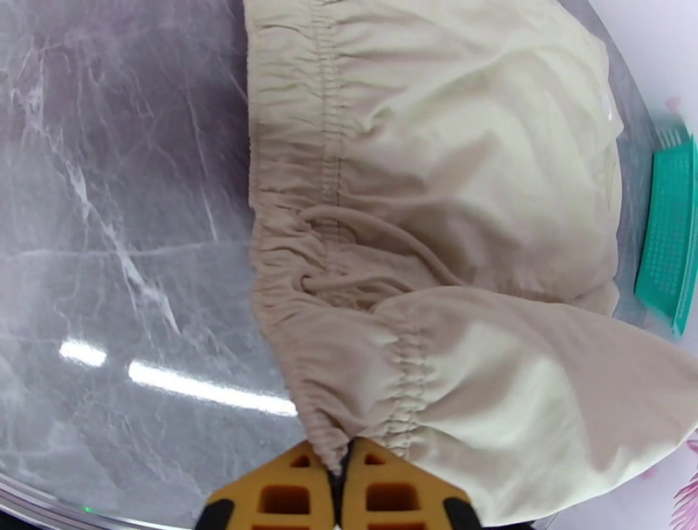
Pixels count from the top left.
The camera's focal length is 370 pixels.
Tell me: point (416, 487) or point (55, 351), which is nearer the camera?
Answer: Point (416, 487)
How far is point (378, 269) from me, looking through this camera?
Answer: 19.6 cm
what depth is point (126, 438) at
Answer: 17.3 cm
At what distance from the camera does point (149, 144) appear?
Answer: 15.3 cm
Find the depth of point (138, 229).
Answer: 15.9 cm
